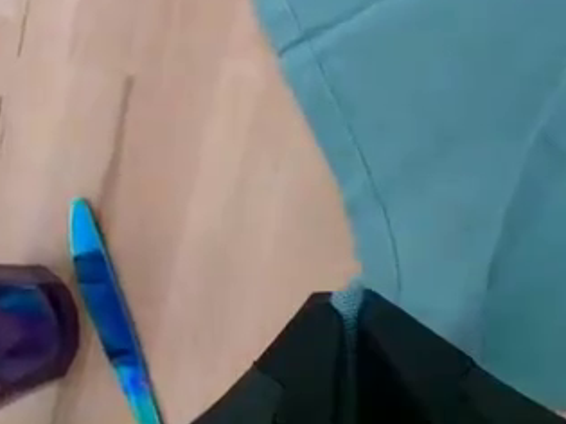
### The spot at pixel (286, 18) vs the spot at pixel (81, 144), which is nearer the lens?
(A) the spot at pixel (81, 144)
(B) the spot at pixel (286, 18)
(B) the spot at pixel (286, 18)

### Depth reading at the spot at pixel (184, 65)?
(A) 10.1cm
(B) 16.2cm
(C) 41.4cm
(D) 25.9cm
(D) 25.9cm

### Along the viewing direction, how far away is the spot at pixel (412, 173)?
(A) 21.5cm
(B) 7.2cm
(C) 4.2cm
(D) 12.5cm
(A) 21.5cm

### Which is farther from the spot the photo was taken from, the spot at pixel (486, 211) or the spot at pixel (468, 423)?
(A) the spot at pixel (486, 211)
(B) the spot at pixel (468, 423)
(A) the spot at pixel (486, 211)

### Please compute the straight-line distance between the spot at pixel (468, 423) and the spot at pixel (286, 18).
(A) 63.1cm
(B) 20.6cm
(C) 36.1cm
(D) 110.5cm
(B) 20.6cm

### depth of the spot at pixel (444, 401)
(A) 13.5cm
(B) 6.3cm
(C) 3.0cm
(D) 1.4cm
(B) 6.3cm

